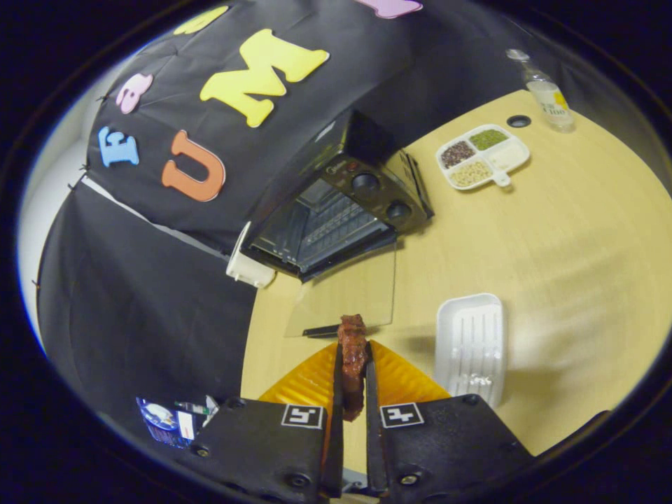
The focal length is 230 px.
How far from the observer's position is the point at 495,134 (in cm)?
28.9

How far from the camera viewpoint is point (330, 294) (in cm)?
47.2

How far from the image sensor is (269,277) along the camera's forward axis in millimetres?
765

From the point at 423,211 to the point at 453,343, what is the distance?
0.213 metres

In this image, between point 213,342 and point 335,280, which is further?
point 213,342

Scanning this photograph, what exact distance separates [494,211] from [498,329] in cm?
19.8

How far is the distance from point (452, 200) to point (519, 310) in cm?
24.2

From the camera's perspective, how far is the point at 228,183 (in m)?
0.744

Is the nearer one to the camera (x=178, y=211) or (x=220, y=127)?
(x=220, y=127)

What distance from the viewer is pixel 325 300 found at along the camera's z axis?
0.472m

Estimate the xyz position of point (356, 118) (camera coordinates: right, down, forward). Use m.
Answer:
(0.031, -0.276, 0.337)

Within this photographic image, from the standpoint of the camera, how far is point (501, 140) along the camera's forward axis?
0.275m

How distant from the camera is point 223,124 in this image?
0.553 metres

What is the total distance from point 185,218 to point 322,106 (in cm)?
80.5

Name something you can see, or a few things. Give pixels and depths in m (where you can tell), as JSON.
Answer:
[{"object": "clear bottle", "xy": [548, 90]}, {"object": "empty white ribbed tray", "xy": [471, 343], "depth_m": 0.202}, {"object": "black toaster oven", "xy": [348, 204]}, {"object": "wooden table", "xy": [565, 246]}]

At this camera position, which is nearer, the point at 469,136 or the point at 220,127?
the point at 469,136

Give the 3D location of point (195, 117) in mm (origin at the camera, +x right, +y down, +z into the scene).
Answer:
(-496, -525, 506)

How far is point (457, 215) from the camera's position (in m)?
0.324
